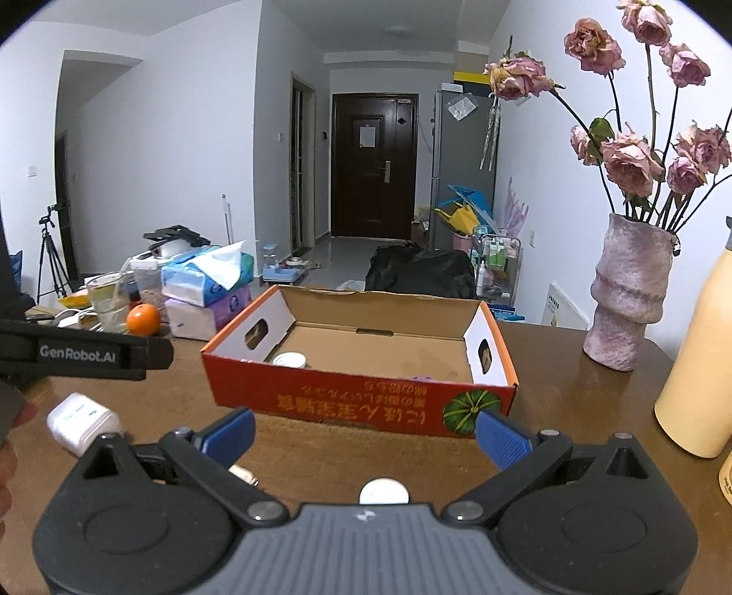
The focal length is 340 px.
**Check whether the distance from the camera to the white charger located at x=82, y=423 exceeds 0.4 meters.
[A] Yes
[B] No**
[B] No

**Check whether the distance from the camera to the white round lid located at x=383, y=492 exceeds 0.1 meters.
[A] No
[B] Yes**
[B] Yes

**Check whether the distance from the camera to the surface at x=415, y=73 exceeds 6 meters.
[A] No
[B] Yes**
[A] No

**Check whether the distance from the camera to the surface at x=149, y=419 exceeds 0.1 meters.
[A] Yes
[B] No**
[A] Yes

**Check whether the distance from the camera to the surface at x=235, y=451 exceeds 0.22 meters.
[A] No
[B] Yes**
[A] No

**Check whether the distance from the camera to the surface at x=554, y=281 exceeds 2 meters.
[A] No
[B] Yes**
[A] No

